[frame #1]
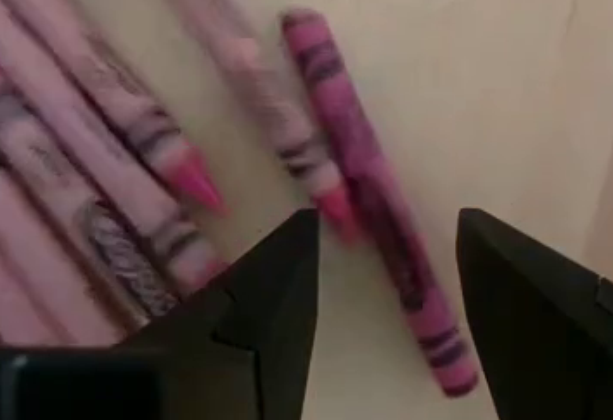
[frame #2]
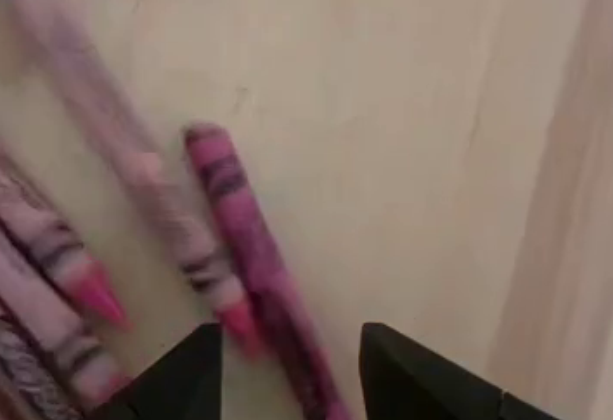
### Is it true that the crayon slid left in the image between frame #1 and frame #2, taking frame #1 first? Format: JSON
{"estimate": "yes"}

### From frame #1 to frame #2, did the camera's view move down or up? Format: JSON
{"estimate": "up"}

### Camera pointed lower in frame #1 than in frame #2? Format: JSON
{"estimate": "yes"}

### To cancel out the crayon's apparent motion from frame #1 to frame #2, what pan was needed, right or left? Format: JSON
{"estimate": "left"}

